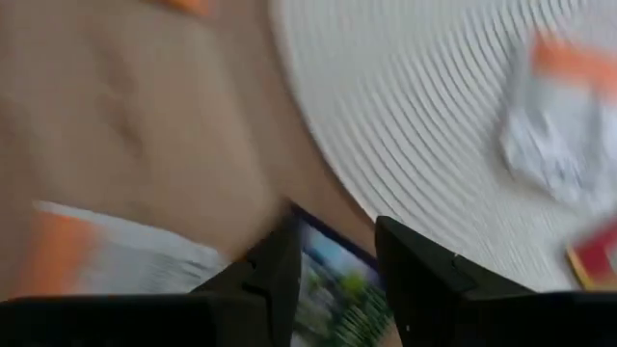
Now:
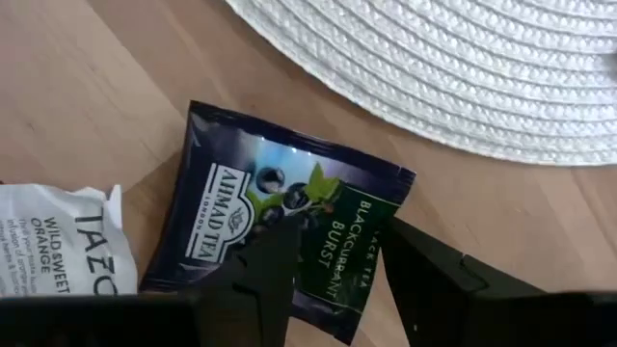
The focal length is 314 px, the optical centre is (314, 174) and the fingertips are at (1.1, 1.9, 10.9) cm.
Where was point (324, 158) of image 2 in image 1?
[354, 257]
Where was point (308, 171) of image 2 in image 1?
[347, 270]
